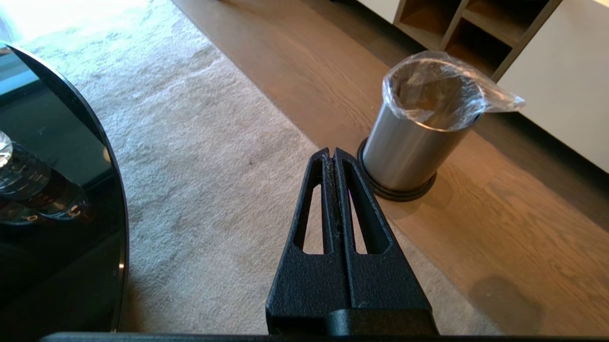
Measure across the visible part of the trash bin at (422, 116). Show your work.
True span ≈ 21.0 cm
Opposite edges: (386, 75), (452, 150)
Span in the image = √((452 − 386)² + (150 − 75)²) = 100 px
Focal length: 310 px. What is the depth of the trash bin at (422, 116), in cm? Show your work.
Depth = focal length × true span ÷ span in the image = 310 × 21.0 ÷ 100 = 65.1 cm
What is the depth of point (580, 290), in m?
0.751
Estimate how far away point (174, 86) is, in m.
1.018
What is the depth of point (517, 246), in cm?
79.7
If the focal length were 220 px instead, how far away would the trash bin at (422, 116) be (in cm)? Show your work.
Depth = focal length × true span ÷ span in the image = 220 × 21.0 ÷ 100 = 46.2 cm
